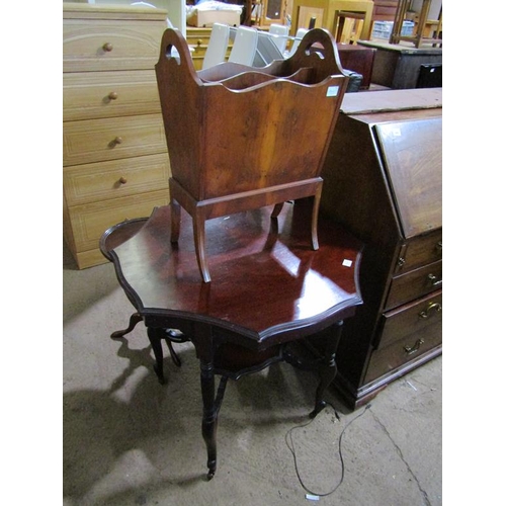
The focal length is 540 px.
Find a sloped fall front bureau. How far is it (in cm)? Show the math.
Position in the image: (391, 234)
Opposite edges: (385, 386), (391, 91)
Size in the image = √((391 - 385)² + (386 - 91)²) = 295 px
True size ≈ 96.3 cm
Distance from the camera = focal length · true size / size in the image = 540 · 96.3 / 295 = 176.3 cm
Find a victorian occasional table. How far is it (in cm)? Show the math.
Position in the image: (238, 294)
Opposite edges: (120, 284), (361, 303)
Size in the image = √((361 - 120)² + (303 - 284)²) = 242 px
True size ≈ 69.0 cm
Distance from the camera = focal length · true size / size in the image = 540 · 69.0 / 242 = 154.0 cm
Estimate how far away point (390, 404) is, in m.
2.061
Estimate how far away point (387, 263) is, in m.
1.703
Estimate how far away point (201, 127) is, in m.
1.307
